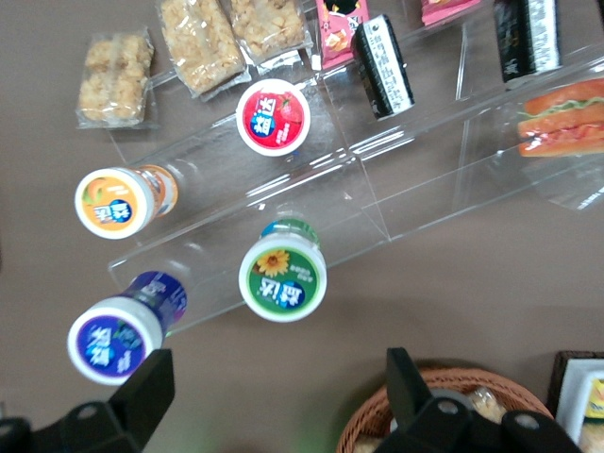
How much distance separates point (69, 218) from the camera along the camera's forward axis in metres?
0.452

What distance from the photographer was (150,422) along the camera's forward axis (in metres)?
0.119

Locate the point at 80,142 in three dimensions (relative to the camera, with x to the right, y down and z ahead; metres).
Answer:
(-0.272, -0.103, 0.434)

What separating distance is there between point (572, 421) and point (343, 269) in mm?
349

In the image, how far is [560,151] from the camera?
0.261 metres

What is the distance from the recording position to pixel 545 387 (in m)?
0.499

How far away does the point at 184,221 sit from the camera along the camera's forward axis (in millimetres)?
453

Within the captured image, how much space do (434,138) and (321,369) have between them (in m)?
0.333

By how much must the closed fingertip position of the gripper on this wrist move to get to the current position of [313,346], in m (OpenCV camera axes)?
(0.020, 0.107, 0.331)

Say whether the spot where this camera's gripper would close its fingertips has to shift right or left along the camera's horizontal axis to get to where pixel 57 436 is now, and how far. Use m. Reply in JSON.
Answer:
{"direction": "left", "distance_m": 0.052}

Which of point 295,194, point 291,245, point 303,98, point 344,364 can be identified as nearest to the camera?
point 291,245

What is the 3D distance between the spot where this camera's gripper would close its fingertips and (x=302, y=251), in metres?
0.077

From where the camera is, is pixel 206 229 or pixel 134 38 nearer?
pixel 206 229

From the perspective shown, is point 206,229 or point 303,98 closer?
point 303,98

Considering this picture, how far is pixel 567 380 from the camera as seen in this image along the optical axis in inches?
18.37

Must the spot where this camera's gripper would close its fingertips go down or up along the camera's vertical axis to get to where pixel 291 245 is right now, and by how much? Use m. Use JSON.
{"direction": "up", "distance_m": 0.042}

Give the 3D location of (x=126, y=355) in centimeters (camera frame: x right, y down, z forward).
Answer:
(-11.6, 8.3, 23.4)

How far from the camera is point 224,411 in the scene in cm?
50.5

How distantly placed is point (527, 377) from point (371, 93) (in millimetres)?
448

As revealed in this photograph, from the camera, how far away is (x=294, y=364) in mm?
491

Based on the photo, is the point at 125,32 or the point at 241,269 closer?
the point at 241,269

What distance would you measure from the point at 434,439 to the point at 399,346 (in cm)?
43.2

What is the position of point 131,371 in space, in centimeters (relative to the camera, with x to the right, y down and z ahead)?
(-11.4, 9.4, 23.6)

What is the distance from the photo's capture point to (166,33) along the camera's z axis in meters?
0.389

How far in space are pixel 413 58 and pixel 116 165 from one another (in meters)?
0.374

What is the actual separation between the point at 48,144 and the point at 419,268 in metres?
0.482

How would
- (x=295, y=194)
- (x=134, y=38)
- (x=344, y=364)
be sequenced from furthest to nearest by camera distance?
(x=344, y=364), (x=134, y=38), (x=295, y=194)
